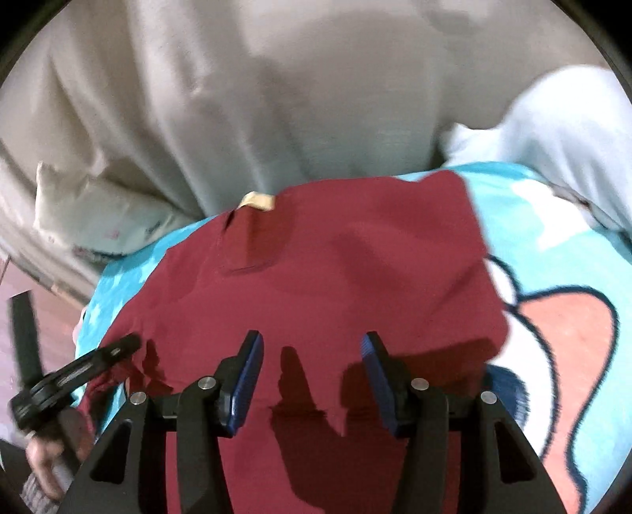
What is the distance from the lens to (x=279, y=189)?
349 millimetres

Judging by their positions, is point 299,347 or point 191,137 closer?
point 299,347

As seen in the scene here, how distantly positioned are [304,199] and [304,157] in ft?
0.253

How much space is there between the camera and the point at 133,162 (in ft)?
0.890

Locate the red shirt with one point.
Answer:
(336, 276)

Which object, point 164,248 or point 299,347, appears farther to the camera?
point 164,248

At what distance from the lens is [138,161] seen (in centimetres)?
27.2

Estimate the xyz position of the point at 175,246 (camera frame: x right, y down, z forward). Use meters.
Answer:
(-0.207, -0.038, 0.322)

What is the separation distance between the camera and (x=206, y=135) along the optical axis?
25.7 centimetres

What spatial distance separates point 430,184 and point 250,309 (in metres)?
0.208

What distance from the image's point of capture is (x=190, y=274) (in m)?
0.285

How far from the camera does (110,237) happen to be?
0.326 metres

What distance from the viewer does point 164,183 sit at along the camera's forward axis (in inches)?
13.35

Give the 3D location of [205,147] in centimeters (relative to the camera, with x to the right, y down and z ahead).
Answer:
(-14.6, -16.9, 27.6)

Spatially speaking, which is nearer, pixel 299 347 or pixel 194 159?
pixel 299 347

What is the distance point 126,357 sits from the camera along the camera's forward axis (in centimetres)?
17.5

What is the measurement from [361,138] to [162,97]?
0.825 ft

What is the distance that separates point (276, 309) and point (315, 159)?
0.204 m
